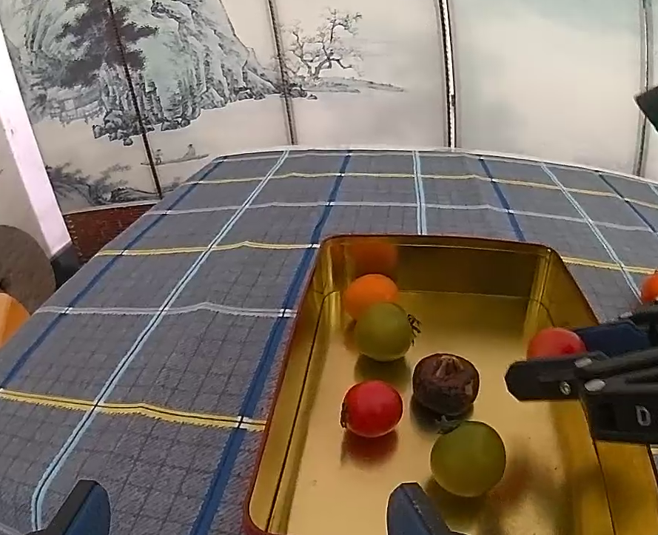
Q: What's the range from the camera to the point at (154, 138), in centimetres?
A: About 137.7 centimetres.
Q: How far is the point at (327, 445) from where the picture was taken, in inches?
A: About 8.9 inches.
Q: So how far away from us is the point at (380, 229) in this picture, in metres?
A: About 0.453 metres.
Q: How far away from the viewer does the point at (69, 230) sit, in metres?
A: About 1.634 metres.
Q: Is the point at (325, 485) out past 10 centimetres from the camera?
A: Yes.
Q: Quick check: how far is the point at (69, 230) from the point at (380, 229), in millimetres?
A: About 1609 millimetres.
